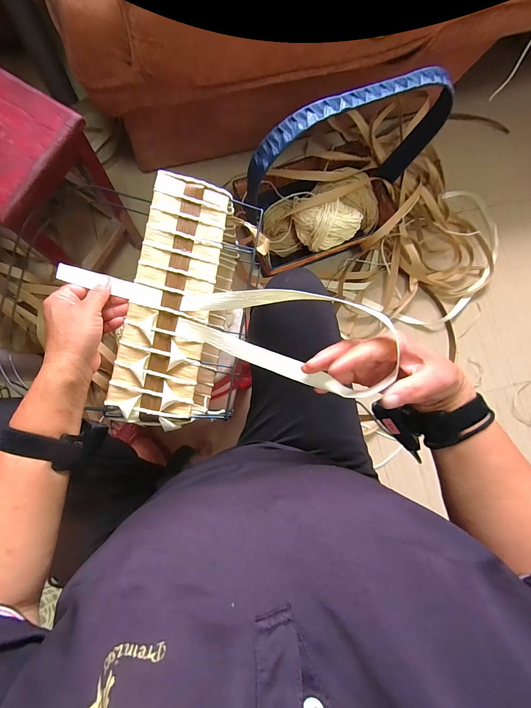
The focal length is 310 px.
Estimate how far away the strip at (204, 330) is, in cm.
35.2
